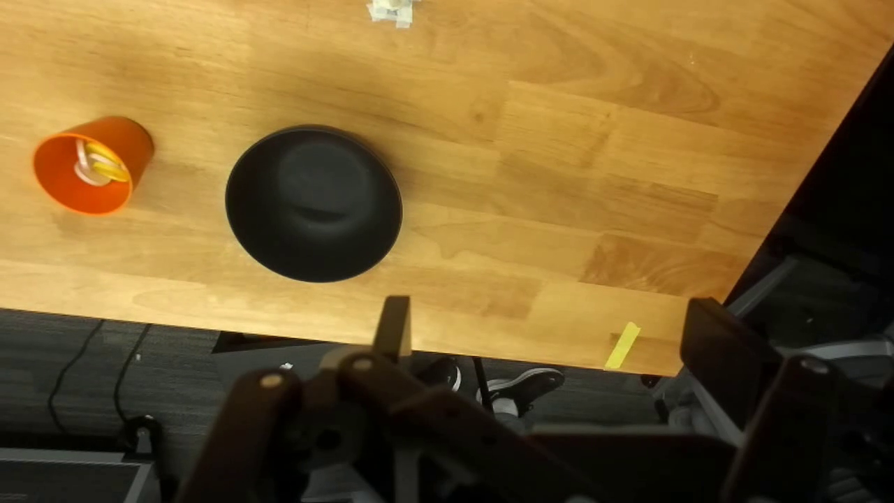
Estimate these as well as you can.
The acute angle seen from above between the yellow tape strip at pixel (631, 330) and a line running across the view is 76 deg.
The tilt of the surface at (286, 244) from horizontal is 59 deg.
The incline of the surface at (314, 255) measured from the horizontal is 62 deg.
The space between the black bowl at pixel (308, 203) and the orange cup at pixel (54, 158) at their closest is 0.072 meters.
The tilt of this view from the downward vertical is 33 deg.
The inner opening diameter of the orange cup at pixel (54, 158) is 0.072 meters.
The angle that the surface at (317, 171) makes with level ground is 2 deg.
